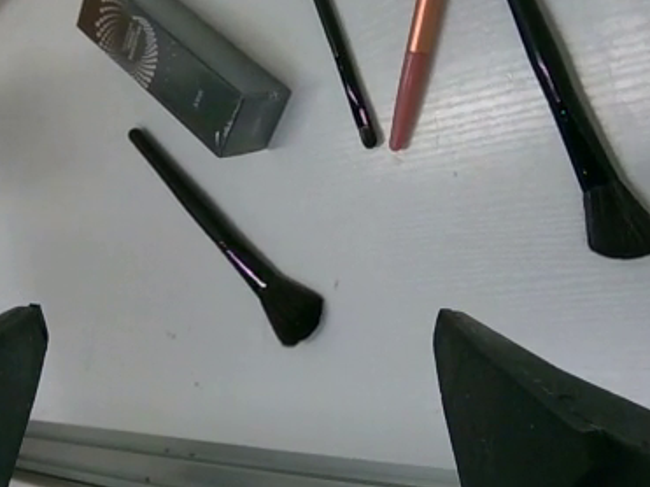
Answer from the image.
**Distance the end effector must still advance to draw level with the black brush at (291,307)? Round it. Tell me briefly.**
I'd say 15 cm.

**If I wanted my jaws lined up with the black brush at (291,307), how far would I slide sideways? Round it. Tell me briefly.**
For the black brush at (291,307): 2 cm right.

